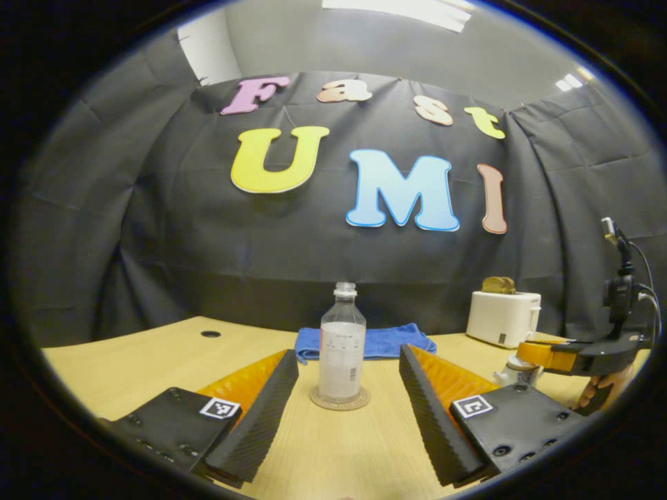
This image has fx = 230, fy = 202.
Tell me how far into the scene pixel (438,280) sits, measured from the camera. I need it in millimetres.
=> 630 mm
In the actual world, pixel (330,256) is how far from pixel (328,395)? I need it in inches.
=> 17.1 in
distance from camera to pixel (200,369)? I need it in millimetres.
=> 298 mm
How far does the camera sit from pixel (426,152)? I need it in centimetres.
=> 69.9 cm
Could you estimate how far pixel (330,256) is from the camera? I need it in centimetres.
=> 63.4 cm
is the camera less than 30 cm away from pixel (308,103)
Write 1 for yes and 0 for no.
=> 0
